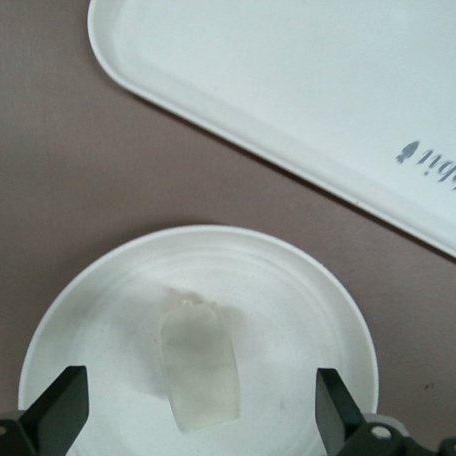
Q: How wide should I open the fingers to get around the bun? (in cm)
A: 4.2cm.
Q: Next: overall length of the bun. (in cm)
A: 7.6cm.
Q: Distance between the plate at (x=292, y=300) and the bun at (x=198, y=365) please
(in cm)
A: 6.6cm.
